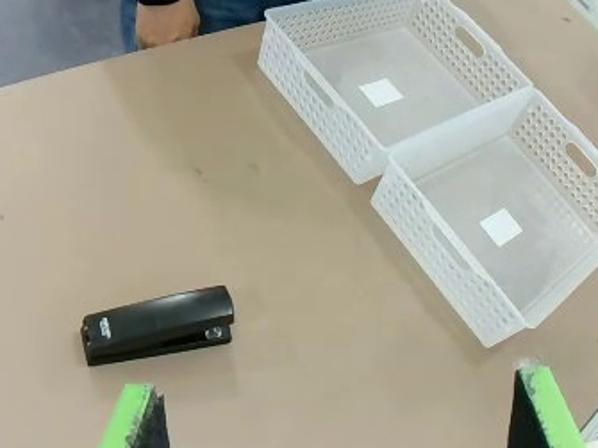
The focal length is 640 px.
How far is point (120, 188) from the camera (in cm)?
57.0
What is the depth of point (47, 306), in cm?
48.4
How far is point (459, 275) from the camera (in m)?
0.60
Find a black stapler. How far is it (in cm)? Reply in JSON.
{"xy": [182, 322], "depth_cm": 46.9}
